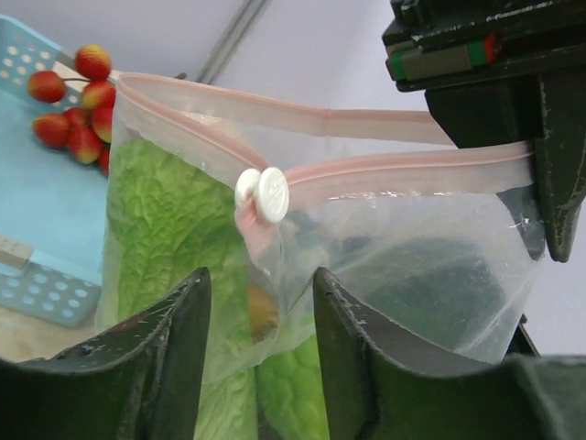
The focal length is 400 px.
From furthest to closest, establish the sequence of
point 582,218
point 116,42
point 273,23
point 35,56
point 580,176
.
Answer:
point 273,23
point 116,42
point 582,218
point 35,56
point 580,176

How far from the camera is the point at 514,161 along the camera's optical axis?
12.3 centimetres

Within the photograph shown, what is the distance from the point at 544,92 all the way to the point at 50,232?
39.3 centimetres

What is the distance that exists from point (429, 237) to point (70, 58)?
46.5cm

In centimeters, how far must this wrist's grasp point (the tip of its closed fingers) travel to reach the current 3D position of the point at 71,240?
30.1

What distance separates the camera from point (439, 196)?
5.03 inches

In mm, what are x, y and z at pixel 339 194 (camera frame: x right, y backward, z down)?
(14, -124, -8)

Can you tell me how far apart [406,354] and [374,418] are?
0.046 feet

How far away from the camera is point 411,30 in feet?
0.379

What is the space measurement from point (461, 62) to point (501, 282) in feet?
0.267

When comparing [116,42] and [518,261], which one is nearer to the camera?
[518,261]

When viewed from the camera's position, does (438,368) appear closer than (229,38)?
Yes

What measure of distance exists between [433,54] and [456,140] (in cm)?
3.1

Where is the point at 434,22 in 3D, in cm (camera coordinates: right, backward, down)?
(3.9, -11.2, -5.5)

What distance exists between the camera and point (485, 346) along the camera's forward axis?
0.154 meters

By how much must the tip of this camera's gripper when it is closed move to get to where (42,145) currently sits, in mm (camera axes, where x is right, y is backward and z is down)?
(-269, -278, -105)

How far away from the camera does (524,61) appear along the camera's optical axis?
0.336 ft

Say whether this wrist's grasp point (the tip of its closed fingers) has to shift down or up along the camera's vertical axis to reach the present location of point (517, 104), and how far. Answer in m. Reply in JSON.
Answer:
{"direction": "up", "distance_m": 0.054}

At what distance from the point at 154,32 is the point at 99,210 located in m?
0.455

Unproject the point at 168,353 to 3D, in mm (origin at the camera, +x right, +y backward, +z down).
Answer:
(-27, -82, 28)

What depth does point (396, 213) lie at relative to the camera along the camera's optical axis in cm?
13.1

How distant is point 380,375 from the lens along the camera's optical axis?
6.6 centimetres

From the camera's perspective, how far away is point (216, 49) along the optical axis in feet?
2.765

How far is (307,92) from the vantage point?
77.1 cm

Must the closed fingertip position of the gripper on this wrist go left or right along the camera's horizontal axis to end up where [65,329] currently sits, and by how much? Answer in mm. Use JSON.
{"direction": "left", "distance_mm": 176}

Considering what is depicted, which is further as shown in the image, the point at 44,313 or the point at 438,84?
the point at 44,313

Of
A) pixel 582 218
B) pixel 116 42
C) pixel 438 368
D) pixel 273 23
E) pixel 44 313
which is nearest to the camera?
pixel 438 368
